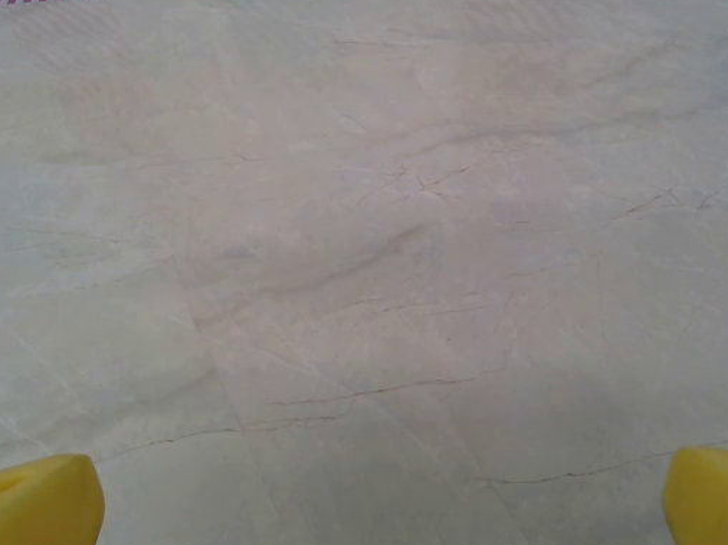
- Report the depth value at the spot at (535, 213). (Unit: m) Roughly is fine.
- 0.23 m
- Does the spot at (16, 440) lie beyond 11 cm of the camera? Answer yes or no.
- yes
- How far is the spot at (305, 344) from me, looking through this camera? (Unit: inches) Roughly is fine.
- 8 in
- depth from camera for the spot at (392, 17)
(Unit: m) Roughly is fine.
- 0.34 m
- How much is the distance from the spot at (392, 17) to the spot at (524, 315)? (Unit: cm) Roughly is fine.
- 23 cm
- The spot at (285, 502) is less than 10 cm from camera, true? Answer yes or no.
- no
